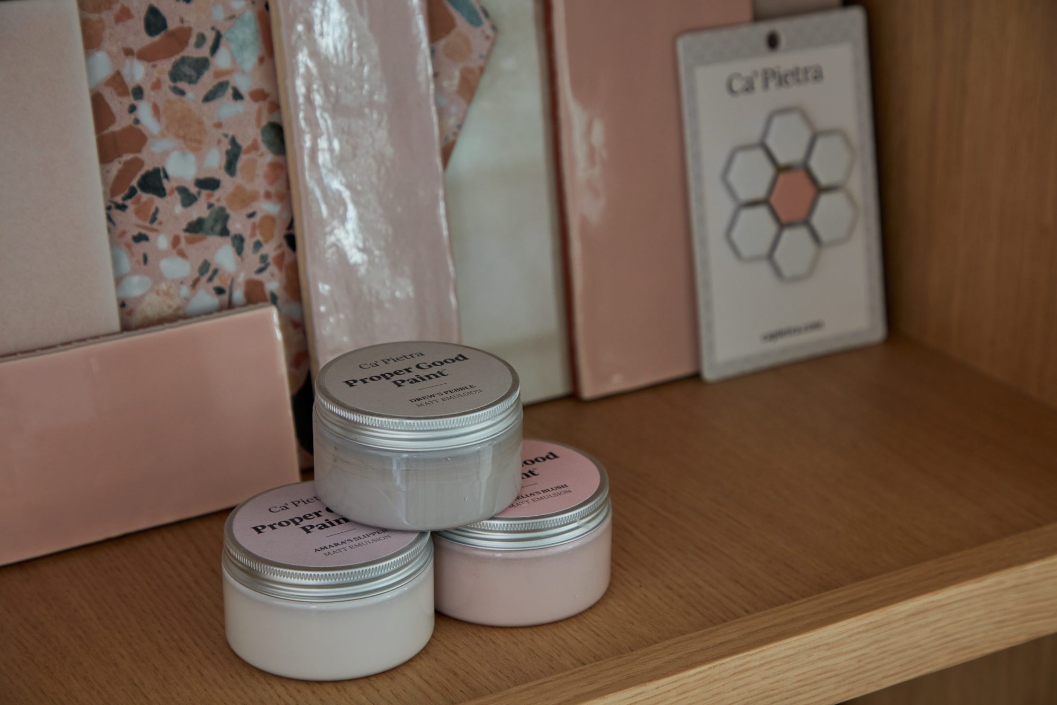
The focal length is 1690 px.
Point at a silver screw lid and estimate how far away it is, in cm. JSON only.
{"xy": [418, 396], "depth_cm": 56.4}
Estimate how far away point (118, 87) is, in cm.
63.4
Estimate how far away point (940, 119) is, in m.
0.767
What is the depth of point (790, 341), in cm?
78.9
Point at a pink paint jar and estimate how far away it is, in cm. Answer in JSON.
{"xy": [533, 545], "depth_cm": 57.4}
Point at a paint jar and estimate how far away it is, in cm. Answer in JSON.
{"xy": [417, 435], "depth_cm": 54.8}
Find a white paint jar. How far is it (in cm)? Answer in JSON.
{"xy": [322, 590], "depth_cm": 54.3}
